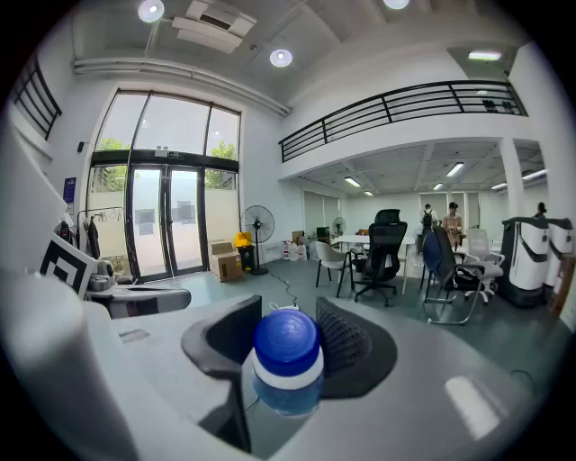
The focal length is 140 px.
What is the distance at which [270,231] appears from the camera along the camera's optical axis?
2928mm

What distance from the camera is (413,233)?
495.8cm

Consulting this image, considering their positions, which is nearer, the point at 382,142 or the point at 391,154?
the point at 382,142

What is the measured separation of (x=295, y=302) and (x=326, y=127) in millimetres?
3900

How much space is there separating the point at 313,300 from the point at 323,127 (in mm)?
3855

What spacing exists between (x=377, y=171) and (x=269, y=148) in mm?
3591

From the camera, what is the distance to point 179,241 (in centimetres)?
254.3

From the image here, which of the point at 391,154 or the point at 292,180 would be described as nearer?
the point at 391,154

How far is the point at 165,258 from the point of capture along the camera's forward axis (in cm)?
229.2

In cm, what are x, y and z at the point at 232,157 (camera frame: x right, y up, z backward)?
(-152.5, 196.5, -332.0)

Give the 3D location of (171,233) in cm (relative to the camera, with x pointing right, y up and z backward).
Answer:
(-252.9, -10.5, -240.8)

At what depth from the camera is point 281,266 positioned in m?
3.33

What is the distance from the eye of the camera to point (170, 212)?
239.3 cm

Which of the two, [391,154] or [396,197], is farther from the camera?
[396,197]

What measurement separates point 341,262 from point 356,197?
6.05 metres

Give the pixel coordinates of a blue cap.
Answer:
(286,340)

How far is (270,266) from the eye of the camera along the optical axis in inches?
128.86

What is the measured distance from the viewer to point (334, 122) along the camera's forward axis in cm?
275.6
